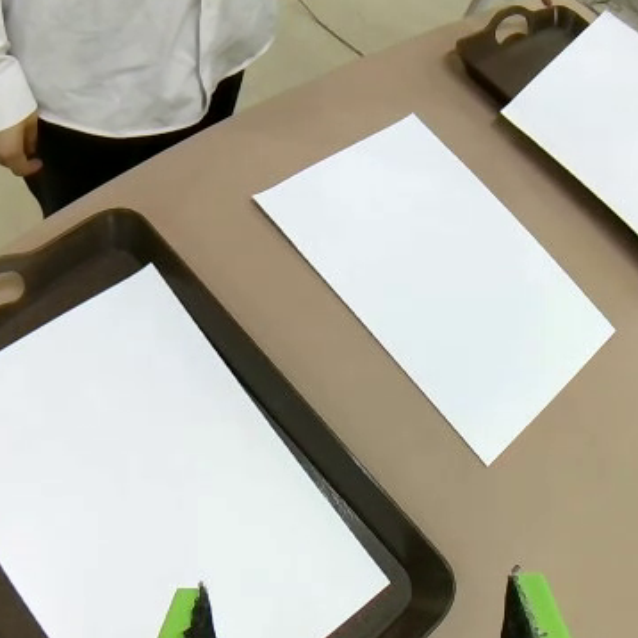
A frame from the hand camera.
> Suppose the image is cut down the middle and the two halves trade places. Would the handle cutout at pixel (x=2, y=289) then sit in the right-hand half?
Yes.
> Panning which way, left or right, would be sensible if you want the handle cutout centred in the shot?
Left.
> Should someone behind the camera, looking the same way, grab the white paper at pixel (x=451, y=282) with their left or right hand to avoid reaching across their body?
Right.
